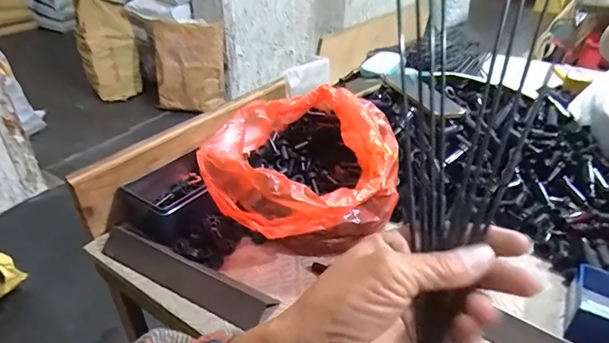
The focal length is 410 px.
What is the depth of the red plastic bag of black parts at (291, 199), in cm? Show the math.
Edge pixels: (198, 167), (398, 167)
Physical size ≈ 28.6 cm
Size in pixels = 398 - 198 = 200 px
Distance = focal length × physical size / size in pixels = 410 × 28.6 / 200 = 58.6 cm
